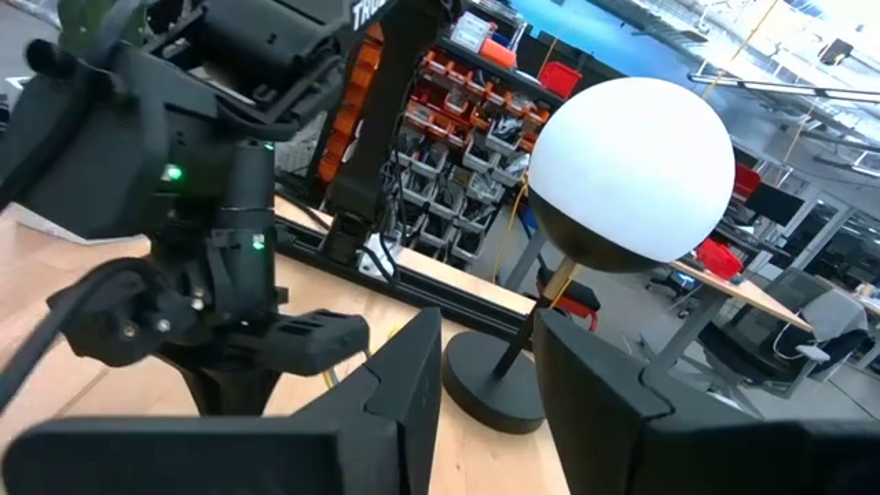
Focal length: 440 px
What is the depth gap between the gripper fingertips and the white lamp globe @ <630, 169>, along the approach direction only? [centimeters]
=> 30.3 cm
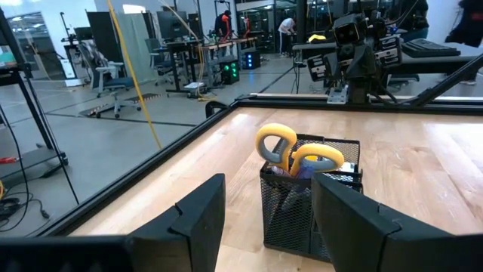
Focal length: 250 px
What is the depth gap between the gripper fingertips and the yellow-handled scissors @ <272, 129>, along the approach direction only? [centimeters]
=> 9.4 cm
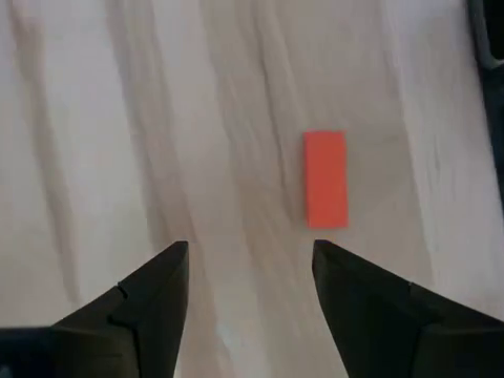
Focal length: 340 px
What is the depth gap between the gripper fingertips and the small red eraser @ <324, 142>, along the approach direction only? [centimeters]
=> 7.0 cm
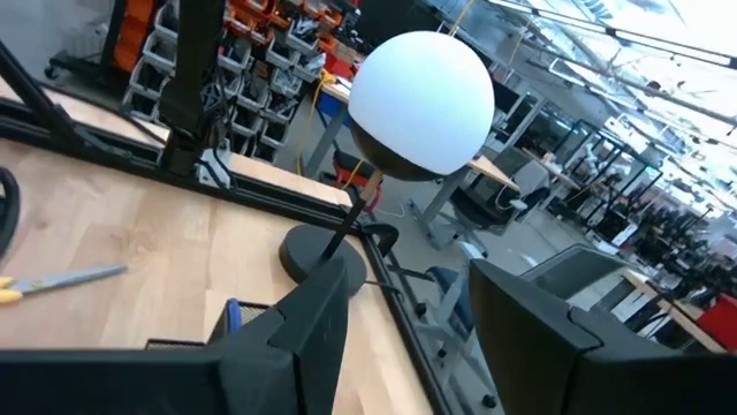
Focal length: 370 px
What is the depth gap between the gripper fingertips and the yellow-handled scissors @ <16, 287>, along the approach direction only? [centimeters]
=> 20.3 cm
